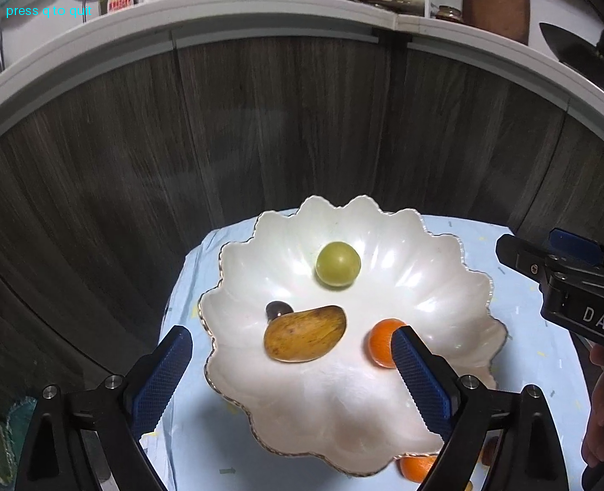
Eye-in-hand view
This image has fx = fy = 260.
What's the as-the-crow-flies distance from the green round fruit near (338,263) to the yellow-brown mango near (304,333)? 3.3 inches
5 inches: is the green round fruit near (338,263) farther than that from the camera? Yes
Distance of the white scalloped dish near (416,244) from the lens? 11.4 inches
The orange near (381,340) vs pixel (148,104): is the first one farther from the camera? No
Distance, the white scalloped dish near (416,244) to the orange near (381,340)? 5.3 inches
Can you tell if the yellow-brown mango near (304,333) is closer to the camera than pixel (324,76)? Yes
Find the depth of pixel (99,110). 8.4 inches
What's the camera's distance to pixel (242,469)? 6.1 inches
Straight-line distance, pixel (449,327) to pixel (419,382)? 8.0 inches
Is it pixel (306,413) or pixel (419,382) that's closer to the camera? Pixel (419,382)
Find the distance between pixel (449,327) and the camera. 9.4 inches
